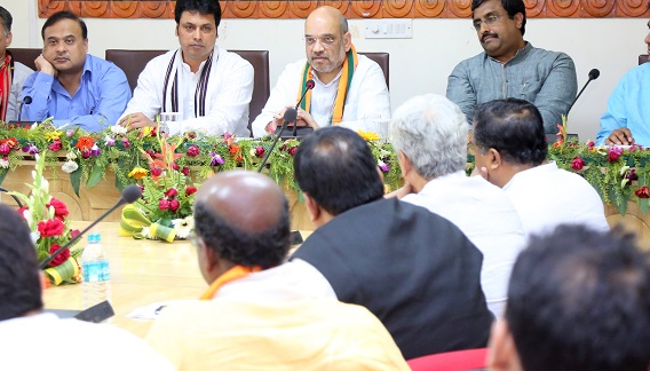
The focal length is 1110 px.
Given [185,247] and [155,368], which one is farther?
[185,247]

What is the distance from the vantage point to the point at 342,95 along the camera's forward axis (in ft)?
17.2

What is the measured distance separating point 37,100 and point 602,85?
9.56 feet

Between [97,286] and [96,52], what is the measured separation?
4.11 metres

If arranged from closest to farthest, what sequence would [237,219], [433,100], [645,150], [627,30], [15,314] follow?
[15,314] < [237,219] < [433,100] < [645,150] < [627,30]

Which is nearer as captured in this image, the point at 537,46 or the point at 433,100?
the point at 433,100

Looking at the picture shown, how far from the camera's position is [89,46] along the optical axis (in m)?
6.53

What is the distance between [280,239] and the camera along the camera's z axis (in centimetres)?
190

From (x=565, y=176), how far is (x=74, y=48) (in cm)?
314

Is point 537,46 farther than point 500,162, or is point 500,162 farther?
point 537,46

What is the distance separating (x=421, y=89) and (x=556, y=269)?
17.0 feet

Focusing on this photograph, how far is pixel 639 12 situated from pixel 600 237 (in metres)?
4.94

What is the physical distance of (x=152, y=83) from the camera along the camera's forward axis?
5523 millimetres

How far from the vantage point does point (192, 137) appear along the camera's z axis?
168 inches

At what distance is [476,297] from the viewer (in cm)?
224

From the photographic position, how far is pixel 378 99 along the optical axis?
205 inches

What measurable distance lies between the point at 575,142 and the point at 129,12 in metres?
3.26

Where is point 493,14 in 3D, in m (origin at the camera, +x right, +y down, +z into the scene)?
(0.79, -0.80, 5.19)

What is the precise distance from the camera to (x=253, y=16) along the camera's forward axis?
20.6 ft

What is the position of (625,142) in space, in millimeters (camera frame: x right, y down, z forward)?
(1124, -161, 4170)

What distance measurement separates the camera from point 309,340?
1668mm

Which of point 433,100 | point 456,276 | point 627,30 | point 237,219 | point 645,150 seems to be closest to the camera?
point 237,219

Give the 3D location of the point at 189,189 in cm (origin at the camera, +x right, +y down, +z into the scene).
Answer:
(-43, 1, 351)
